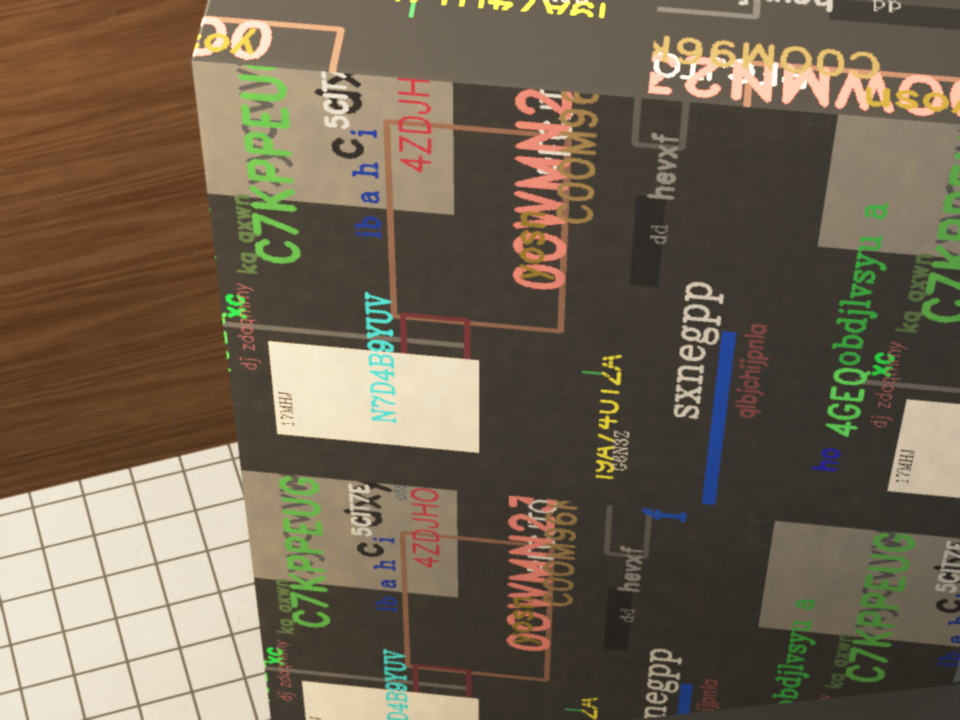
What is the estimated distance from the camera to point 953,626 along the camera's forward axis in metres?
0.699

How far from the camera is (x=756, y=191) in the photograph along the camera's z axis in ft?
1.888

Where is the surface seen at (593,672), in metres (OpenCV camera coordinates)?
(0.033, 0.091, 0.739)

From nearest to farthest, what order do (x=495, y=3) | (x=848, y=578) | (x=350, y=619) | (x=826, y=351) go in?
(x=495, y=3), (x=826, y=351), (x=848, y=578), (x=350, y=619)

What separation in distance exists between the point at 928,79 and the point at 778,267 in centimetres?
6.1

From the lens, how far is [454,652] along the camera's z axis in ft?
2.425

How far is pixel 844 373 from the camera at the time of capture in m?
0.621

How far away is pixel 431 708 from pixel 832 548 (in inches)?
5.88

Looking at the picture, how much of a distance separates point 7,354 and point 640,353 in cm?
45.7

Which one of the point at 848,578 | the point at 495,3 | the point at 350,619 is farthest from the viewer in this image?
the point at 350,619

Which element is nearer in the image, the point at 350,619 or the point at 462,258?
the point at 462,258

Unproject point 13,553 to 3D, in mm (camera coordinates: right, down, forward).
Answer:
(-157, 65, 857)

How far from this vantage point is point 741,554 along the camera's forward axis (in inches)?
26.96

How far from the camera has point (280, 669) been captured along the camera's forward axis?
75.8cm

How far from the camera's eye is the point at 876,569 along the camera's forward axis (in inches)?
26.89

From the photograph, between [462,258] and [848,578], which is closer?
[462,258]

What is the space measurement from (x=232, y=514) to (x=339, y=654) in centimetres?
13.2

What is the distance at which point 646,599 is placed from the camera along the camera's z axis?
70.7cm

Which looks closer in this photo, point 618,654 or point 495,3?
point 495,3

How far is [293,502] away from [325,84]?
161 millimetres

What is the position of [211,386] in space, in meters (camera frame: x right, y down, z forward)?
(-0.114, 0.011, 1.074)

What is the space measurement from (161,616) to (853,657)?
0.244m

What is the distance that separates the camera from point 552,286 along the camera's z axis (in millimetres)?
609
